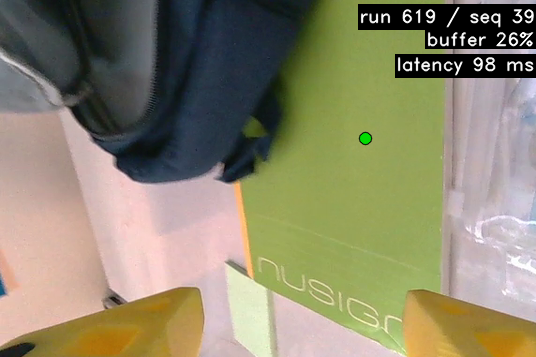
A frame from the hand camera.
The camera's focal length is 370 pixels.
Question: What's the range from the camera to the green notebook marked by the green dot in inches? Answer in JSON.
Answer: {"result_in": 6.6}

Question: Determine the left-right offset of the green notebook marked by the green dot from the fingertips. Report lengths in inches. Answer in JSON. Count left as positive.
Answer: {"left_in": -1.1}

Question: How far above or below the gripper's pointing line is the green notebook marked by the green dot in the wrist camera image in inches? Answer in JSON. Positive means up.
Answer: {"up_in": 0.5}

